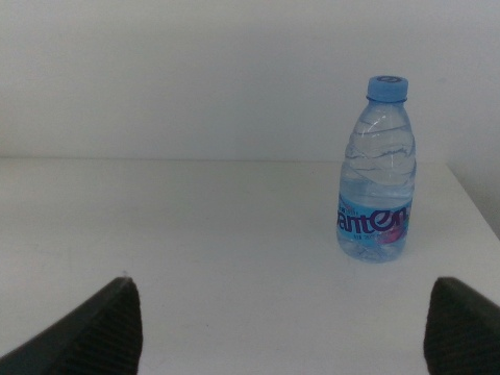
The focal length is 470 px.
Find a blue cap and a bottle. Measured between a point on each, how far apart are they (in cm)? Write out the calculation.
Blue cap: pixel (388, 86), depth ≈ 37.9 cm
Bottle: pixel (378, 168), depth ≈ 40.4 cm
Offset in the image plane ≈ 6.4 cm
Depth offset = 40.4 − 37.9 = 2.5 cm
Total distance = √(offset in the image plane² + depth offset²) = √(6.4² + 2.5²) = 6.9 cm
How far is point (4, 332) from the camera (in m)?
0.365
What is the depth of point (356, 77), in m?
0.593
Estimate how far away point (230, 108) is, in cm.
62.3
